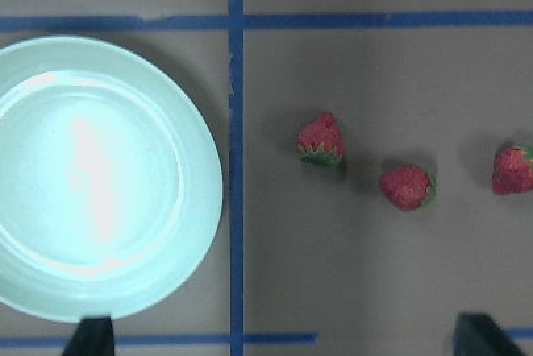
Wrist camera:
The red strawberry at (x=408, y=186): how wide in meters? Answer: about 0.031 m
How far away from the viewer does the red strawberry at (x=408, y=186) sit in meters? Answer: about 0.404 m
